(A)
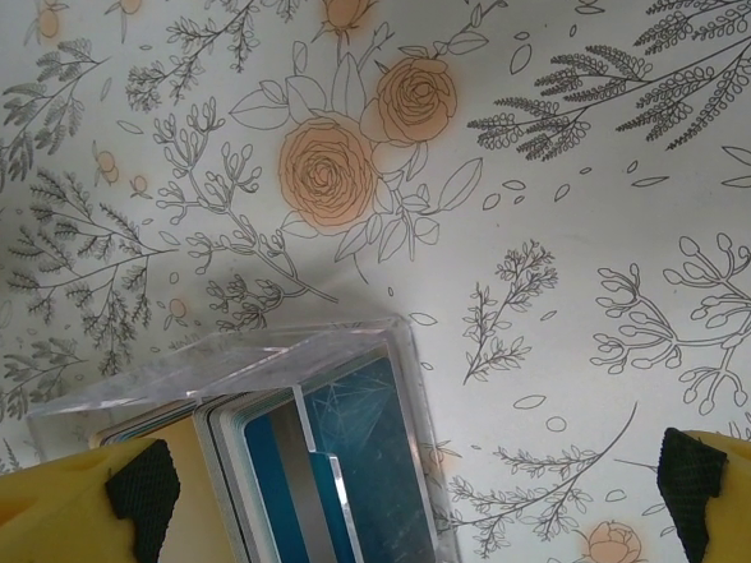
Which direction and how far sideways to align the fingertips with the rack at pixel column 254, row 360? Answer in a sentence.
Measured sideways from the fingers, the position of the rack at pixel column 254, row 360 is 5.9 centimetres left.
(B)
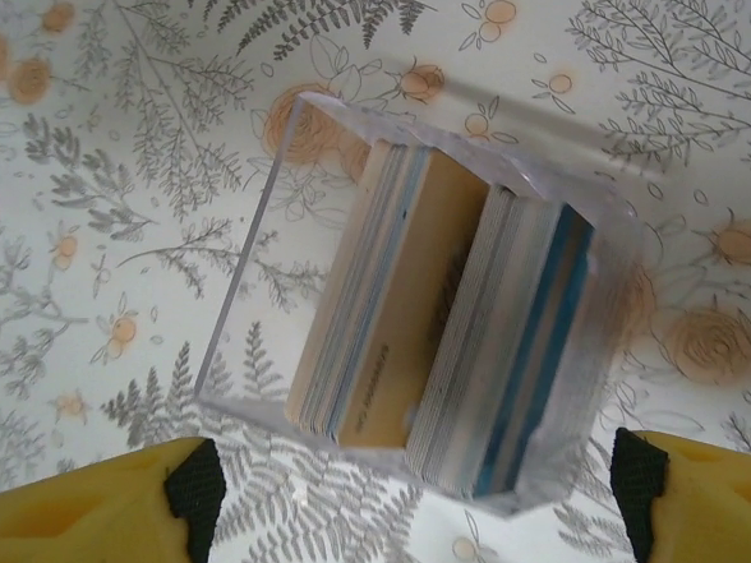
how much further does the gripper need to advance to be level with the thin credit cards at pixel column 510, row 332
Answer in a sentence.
The thin credit cards at pixel column 510, row 332 lie ahead of the gripper tips, along the gripper axis, by 4.7 centimetres.
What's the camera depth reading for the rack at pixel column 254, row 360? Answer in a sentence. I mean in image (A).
The picture puts the rack at pixel column 254, row 360 at a depth of 18.7 centimetres.
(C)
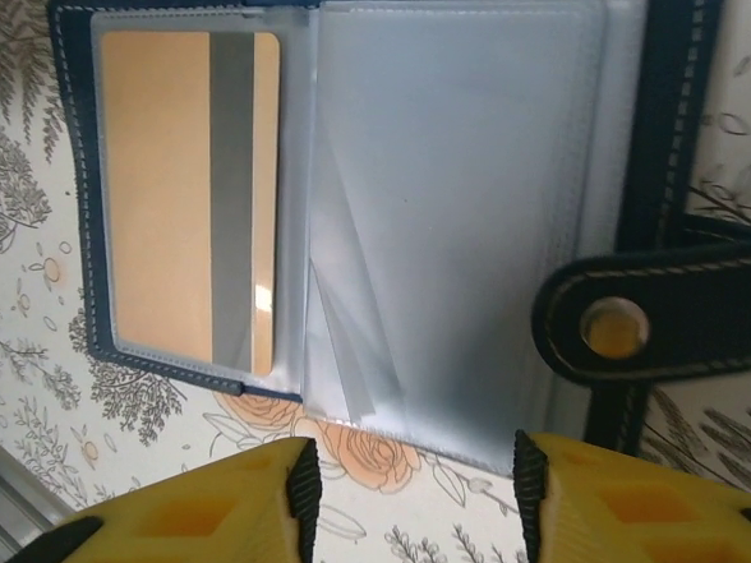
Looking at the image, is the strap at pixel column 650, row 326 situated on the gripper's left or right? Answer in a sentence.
Relative to the gripper, the strap at pixel column 650, row 326 is on the right.
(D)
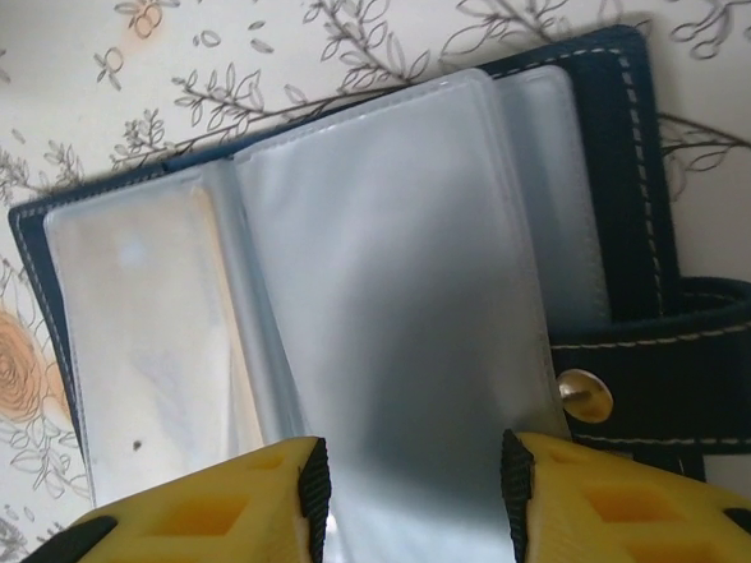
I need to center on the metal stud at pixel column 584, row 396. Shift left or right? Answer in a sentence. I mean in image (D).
To center on the metal stud at pixel column 584, row 396, the arm must translate right.
